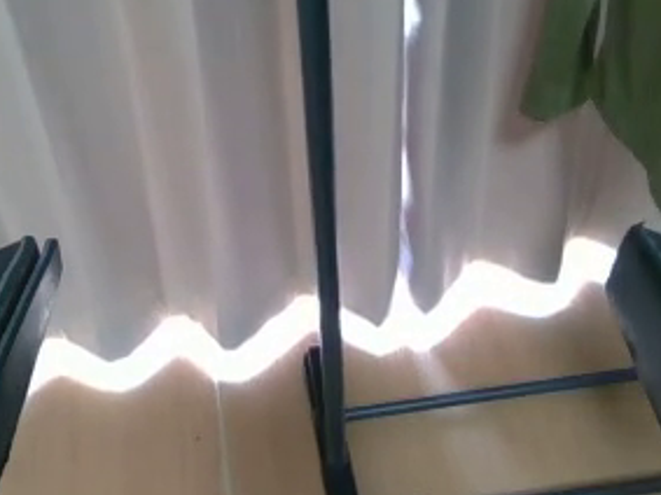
Query: Quick one: depth of pixel 349,449?
Result: 93.8 cm from the camera.
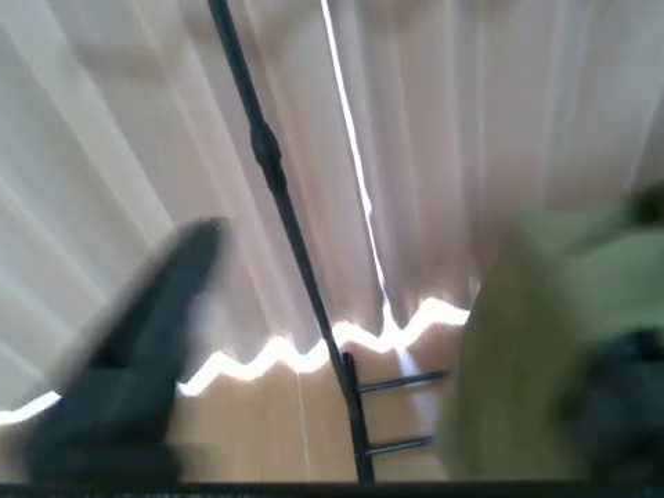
Query: Quick one: depth of pixel 25,245?
Result: 85.9 cm from the camera.
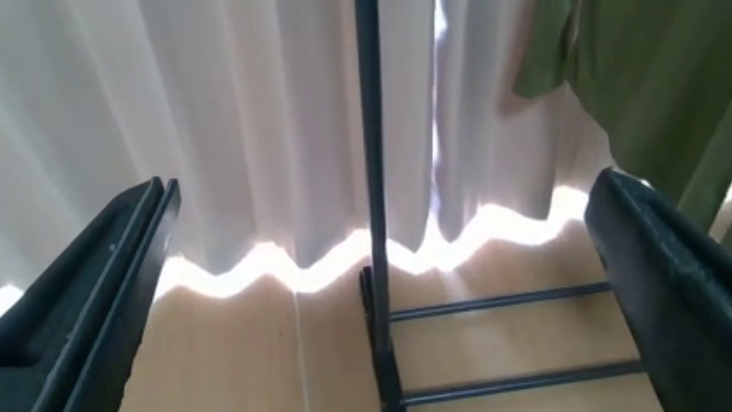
Query: Quick one: depth of pixel 218,281?
Result: 103.3 cm from the camera.
